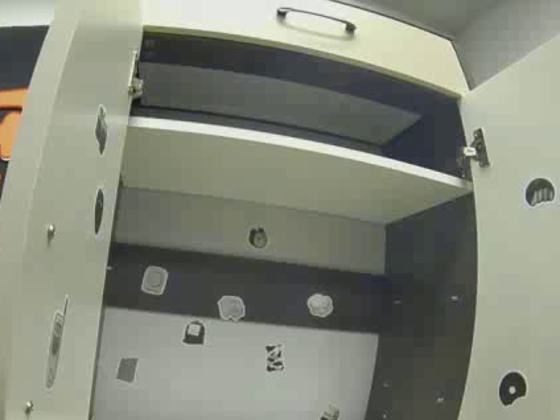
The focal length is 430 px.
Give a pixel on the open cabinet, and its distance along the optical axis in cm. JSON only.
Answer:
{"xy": [278, 172], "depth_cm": 64.1}

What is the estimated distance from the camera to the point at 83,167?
254mm

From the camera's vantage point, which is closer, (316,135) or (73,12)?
(73,12)

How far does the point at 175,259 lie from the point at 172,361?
0.202m

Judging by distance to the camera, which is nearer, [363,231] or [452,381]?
[452,381]

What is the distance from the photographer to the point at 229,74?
67.0cm

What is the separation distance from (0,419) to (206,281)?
1.963 feet

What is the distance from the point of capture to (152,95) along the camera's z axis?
2.415 feet

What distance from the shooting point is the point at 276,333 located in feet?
2.419

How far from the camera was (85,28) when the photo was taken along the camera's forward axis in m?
0.217

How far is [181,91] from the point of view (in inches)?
28.55

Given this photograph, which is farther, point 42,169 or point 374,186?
point 374,186

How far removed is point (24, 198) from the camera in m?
0.155

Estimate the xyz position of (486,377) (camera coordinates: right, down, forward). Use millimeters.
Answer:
(282, 211, 457)

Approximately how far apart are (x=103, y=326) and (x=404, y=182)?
1.833 feet

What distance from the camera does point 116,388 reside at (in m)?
0.614

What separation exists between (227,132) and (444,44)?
1.697ft

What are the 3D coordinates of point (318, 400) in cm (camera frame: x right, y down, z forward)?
(9.6, 39.9, 73.2)
